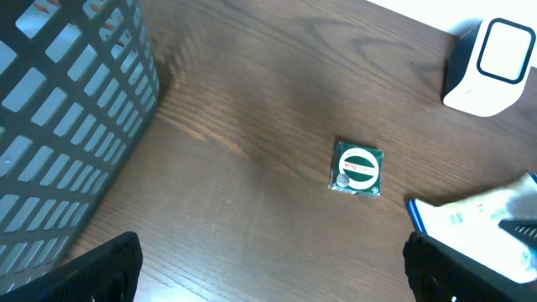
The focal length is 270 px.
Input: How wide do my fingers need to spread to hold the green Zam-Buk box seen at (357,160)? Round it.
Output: about 7 cm
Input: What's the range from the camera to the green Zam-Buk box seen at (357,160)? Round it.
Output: about 37 cm
